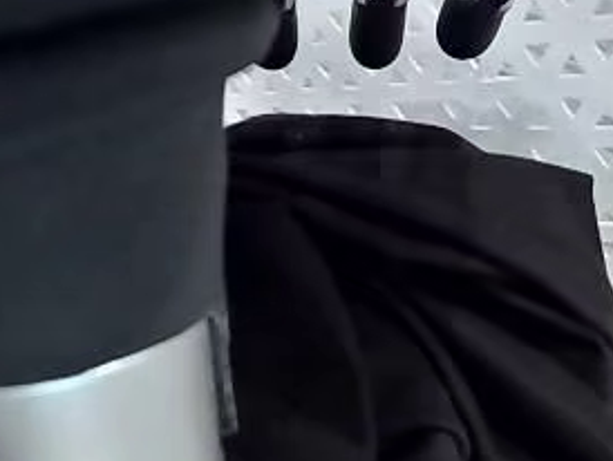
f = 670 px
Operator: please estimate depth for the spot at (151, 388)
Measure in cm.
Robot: 6.1 centimetres
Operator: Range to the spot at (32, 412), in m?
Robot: 0.058 metres
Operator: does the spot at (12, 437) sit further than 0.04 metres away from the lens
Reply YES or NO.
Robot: YES
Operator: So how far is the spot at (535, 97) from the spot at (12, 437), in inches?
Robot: 6.2 inches
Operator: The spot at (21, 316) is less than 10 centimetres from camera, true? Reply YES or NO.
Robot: YES
